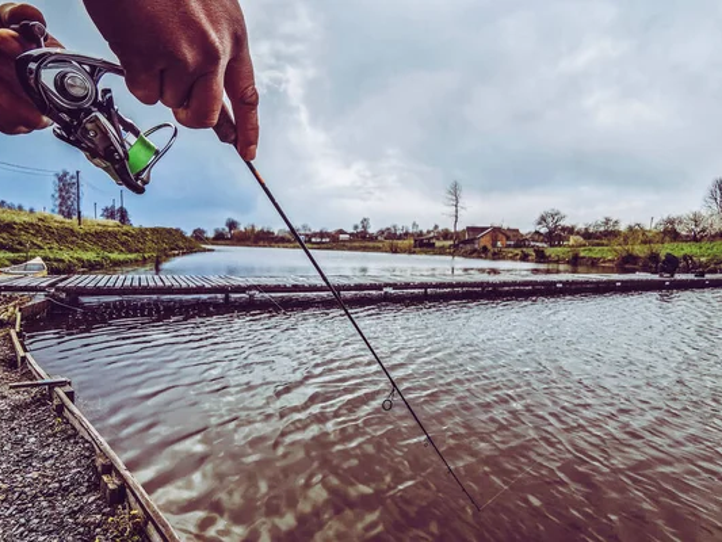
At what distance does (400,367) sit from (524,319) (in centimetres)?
754

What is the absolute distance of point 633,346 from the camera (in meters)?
9.90

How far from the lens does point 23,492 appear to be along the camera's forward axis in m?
2.74

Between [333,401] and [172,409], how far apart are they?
2.40m

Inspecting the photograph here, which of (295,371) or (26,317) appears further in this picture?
(26,317)

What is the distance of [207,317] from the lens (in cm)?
1162

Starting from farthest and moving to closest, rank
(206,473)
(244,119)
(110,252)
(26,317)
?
(110,252)
(26,317)
(206,473)
(244,119)

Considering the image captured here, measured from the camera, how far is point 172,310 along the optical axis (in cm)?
1245

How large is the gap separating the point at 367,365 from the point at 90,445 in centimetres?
500

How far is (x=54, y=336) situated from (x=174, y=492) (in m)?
7.53

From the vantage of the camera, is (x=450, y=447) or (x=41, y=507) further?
(x=450, y=447)

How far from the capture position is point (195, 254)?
55428 mm

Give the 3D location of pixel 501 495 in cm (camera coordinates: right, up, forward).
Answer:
(149, -238, 396)

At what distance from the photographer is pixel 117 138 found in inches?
54.5

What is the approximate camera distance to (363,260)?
4576 cm

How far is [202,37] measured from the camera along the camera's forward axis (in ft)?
2.88

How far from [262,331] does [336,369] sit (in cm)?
363

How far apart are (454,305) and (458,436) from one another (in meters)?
11.2

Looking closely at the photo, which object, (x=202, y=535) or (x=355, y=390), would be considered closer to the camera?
(x=202, y=535)

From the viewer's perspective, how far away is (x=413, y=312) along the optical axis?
1391 centimetres

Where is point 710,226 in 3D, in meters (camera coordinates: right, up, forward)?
(49.93, 6.28, 55.05)

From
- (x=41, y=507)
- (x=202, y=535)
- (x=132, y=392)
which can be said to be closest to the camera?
(x=41, y=507)

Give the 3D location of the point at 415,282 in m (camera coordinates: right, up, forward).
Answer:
(2.59, -0.57, 17.86)
